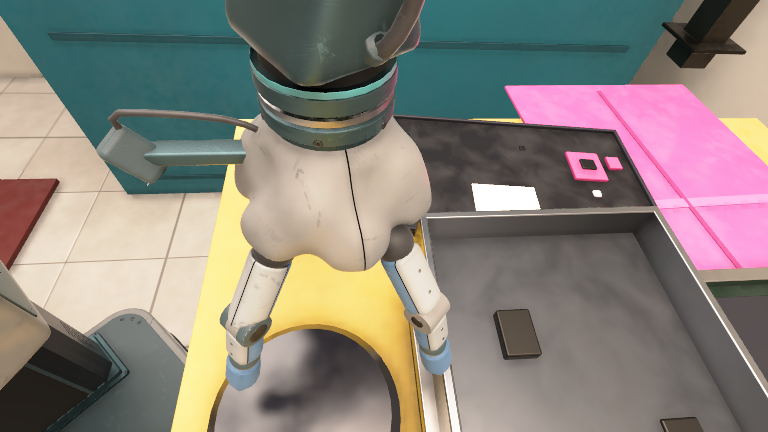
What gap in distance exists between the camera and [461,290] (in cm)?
34.8

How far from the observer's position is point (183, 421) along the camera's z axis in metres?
0.30

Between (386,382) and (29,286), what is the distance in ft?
4.46

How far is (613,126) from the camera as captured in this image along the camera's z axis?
57.9 centimetres

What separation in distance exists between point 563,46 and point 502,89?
7.68 inches

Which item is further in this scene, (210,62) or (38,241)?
(38,241)

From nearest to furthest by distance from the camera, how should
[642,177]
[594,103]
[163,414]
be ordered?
[642,177]
[594,103]
[163,414]

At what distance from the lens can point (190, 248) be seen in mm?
1250

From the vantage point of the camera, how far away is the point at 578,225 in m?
0.38

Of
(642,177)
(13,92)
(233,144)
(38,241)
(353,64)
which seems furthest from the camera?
(13,92)

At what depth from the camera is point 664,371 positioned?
1.023ft

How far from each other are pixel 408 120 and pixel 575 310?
0.33 metres

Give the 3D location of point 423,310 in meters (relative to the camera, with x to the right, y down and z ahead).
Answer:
(0.023, 0.054, 0.215)

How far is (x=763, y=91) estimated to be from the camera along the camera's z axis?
1102mm

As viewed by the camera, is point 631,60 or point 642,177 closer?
point 642,177

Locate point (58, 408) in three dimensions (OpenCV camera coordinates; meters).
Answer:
(-0.599, 0.354, 0.686)

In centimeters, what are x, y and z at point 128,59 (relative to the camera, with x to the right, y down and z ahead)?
(-66.7, -40.9, 97.5)

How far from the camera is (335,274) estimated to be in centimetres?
39.3

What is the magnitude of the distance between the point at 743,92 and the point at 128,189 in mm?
2062

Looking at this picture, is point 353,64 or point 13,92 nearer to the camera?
point 353,64

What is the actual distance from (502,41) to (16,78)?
2144 mm

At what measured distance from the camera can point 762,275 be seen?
395 mm

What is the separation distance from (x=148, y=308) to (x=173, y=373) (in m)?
0.43
